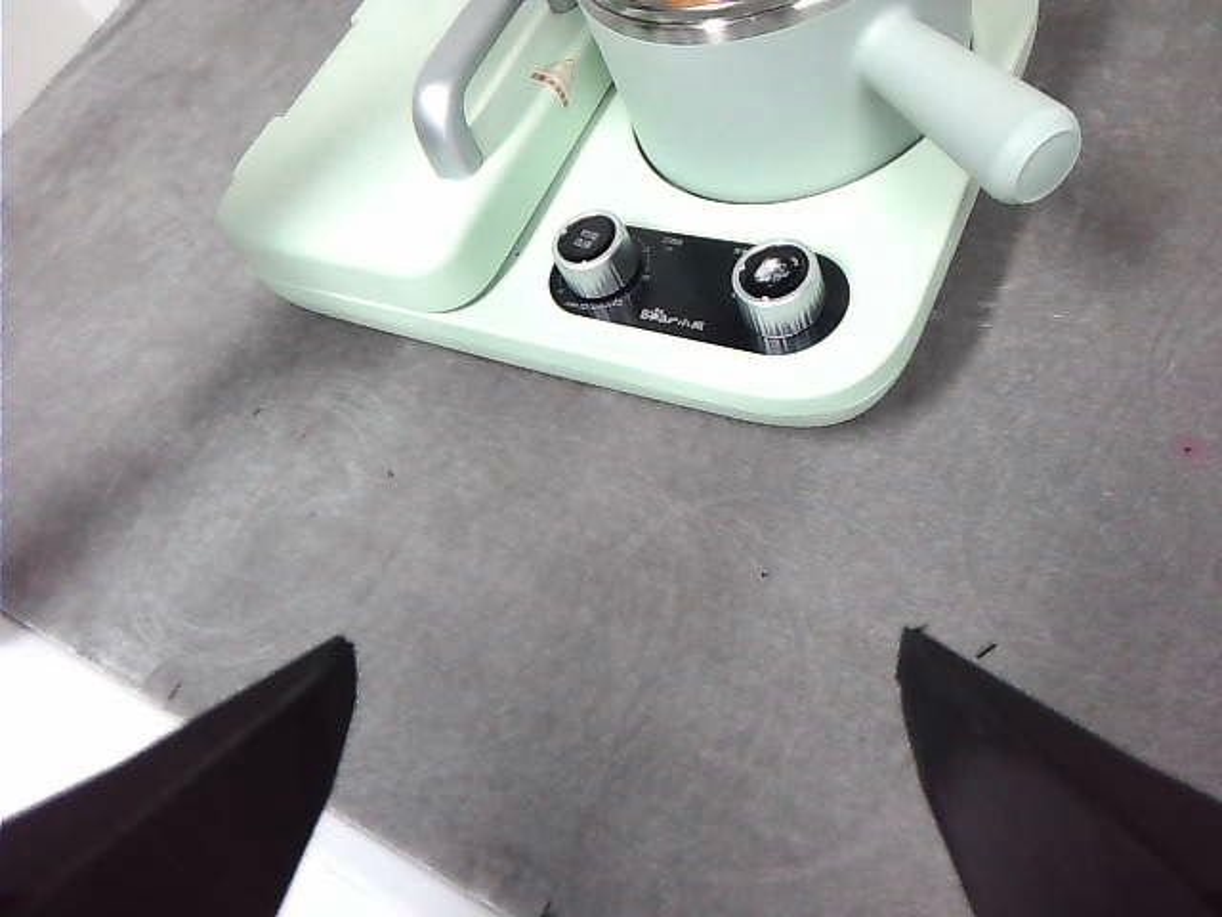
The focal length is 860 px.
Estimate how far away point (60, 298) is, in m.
0.61
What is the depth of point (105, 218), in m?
0.64
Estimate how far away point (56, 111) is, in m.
0.75
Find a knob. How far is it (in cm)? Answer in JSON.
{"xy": [596, 253], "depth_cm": 36.1}
